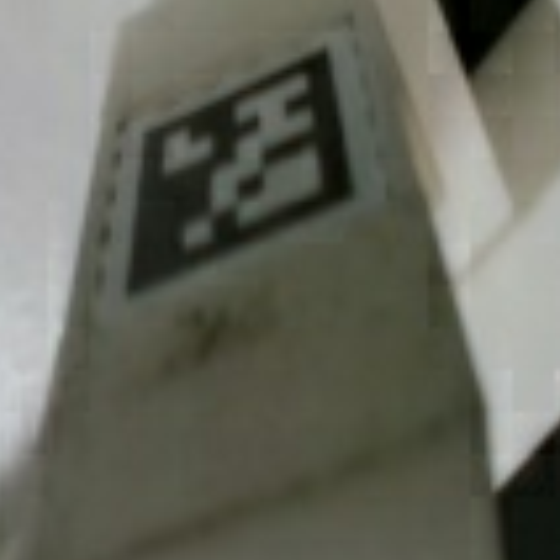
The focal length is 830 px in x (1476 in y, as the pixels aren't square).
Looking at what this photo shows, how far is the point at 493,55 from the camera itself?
0.422 feet

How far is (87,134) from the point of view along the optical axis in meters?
0.138

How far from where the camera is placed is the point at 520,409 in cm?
13.0

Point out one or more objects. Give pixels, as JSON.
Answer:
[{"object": "leg", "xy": [250, 235]}]

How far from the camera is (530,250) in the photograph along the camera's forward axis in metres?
0.122

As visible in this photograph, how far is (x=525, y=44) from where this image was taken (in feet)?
0.407

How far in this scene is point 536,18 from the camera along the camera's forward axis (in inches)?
4.86

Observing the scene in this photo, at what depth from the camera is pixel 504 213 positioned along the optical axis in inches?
4.62
